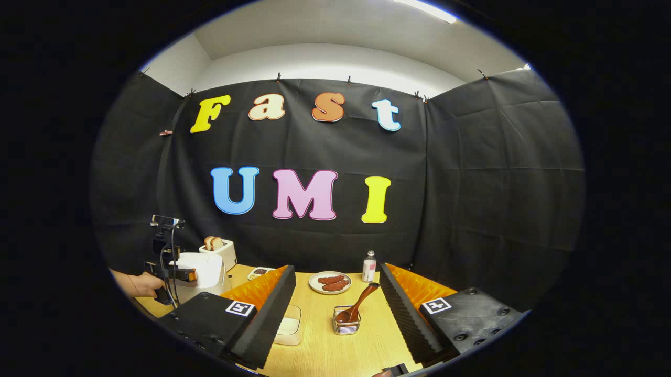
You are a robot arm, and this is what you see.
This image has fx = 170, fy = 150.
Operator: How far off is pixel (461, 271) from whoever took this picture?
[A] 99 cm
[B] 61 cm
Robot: B
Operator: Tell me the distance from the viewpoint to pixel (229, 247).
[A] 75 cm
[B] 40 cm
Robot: A
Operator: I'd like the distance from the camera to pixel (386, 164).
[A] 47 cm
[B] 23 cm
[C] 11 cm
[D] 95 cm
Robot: D
